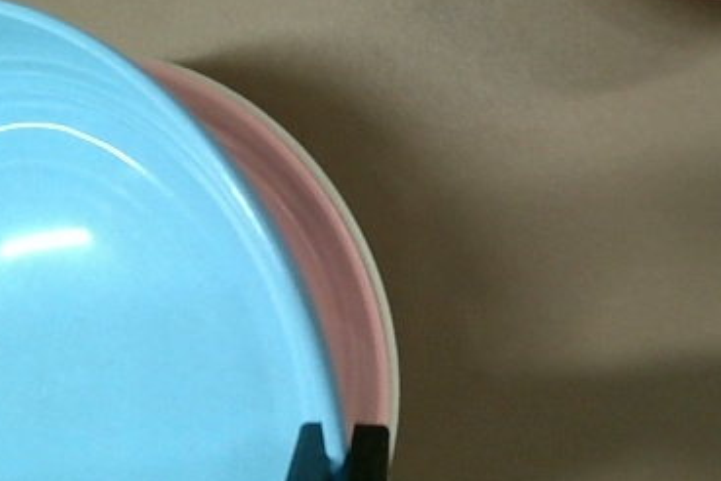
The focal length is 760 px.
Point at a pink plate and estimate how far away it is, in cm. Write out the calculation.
Position in the image: (317, 223)
Edge pixels: (209, 78), (398, 403)
Apparent span = √((398 - 209)² + (403 - 78)²) = 376 px
True span ≈ 11.1 cm
Distance = focal length × true span / apparent span = 760 × 11.1 / 376 = 22.4 cm
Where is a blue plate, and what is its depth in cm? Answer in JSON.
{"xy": [43, 335], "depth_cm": 18.3}
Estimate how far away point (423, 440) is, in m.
0.245
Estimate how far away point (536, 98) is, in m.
0.226
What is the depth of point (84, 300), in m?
0.179
